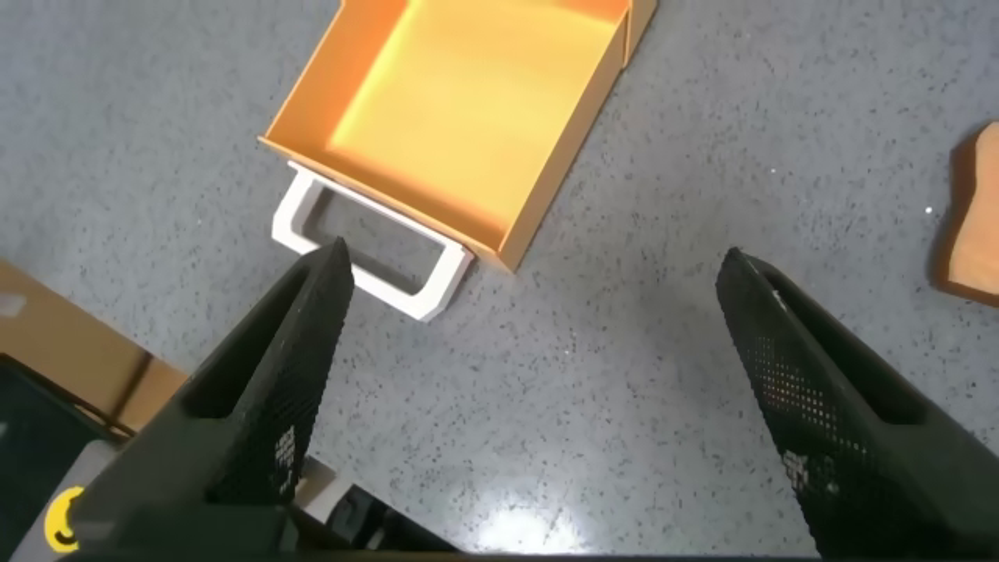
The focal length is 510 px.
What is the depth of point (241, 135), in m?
0.435
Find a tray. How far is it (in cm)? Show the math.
Position in the image: (453, 108)
Edges: (320, 41), (564, 176)
Apparent size = √((564 − 320)² + (176 − 41)²) = 279 px
Real size ≈ 20.0 cm
Distance from the camera = focal length × real size / apparent size = 510 × 20.0 / 279 = 36.6 cm
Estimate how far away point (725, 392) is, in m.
0.317
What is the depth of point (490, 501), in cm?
33.0
